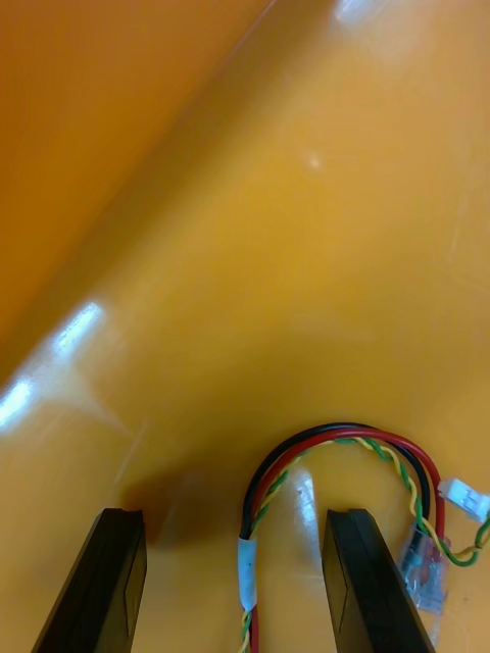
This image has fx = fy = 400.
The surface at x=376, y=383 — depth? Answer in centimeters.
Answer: 8.7 centimeters
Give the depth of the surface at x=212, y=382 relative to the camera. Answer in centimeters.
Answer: 9.0 centimeters
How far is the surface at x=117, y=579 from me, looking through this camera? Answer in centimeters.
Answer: 8.0 centimeters
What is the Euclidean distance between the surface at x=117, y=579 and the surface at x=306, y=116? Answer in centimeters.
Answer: 9.6 centimeters
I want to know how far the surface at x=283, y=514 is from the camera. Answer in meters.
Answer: 0.100 meters
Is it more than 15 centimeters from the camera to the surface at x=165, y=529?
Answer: No
